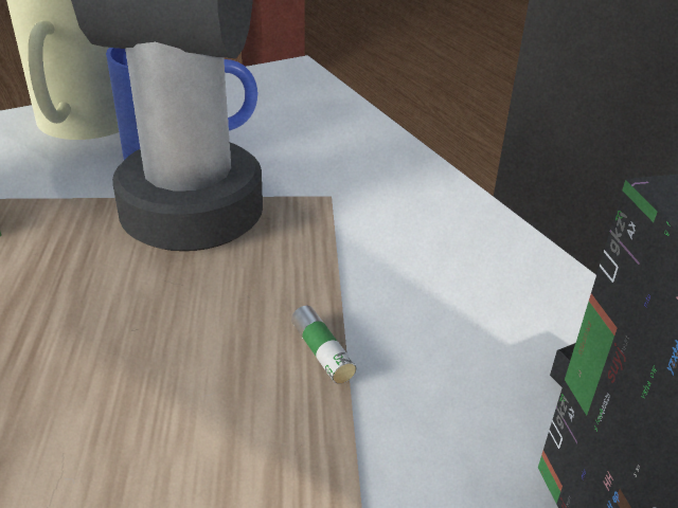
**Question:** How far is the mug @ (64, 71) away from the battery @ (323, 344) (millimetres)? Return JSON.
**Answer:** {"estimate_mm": 319}

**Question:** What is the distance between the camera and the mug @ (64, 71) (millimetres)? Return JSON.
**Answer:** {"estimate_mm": 552}

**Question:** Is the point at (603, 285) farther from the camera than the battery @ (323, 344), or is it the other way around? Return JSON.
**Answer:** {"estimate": "battery @ (323, 344)"}

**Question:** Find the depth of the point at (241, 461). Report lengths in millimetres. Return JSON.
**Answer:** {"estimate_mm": 340}

